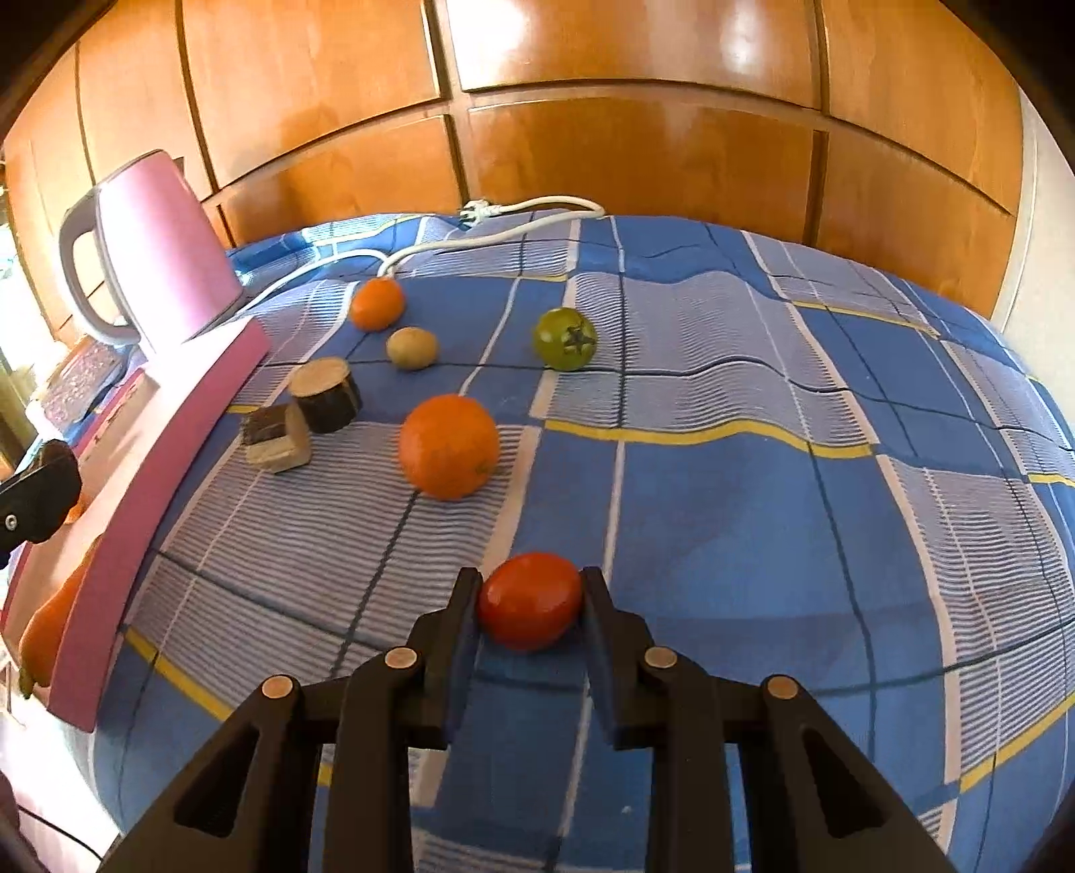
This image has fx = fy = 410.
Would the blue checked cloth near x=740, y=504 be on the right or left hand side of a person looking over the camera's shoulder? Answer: right
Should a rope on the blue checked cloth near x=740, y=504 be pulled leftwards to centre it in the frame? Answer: yes
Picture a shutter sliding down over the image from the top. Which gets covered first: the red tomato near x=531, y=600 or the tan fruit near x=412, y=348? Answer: the tan fruit
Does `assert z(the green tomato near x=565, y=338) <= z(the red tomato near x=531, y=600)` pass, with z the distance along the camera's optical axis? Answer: no
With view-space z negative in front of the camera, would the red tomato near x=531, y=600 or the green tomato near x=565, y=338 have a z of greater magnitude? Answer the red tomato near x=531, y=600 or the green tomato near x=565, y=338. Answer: the green tomato
